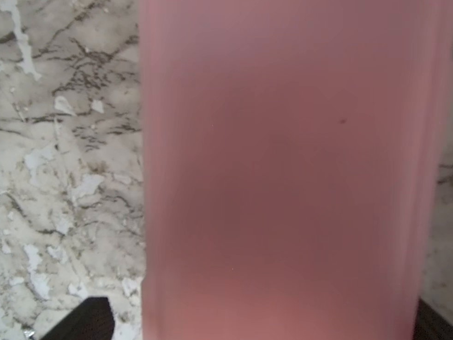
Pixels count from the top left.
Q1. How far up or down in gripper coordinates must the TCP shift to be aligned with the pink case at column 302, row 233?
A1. up 2.1 centimetres

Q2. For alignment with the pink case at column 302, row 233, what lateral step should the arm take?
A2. right 1.8 centimetres

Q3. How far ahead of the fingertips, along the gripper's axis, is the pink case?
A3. 1.1 centimetres

